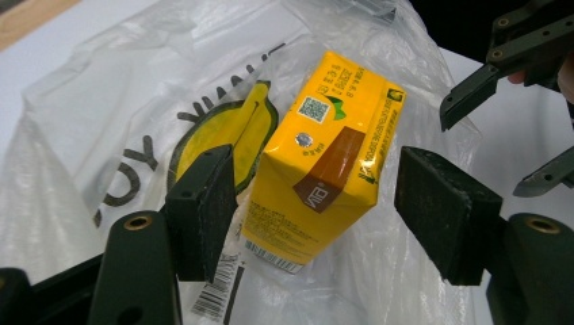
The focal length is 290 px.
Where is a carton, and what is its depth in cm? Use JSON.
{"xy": [324, 163], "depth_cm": 9.6}
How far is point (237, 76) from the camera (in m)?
0.25
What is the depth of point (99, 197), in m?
0.18
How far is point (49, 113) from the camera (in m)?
0.20
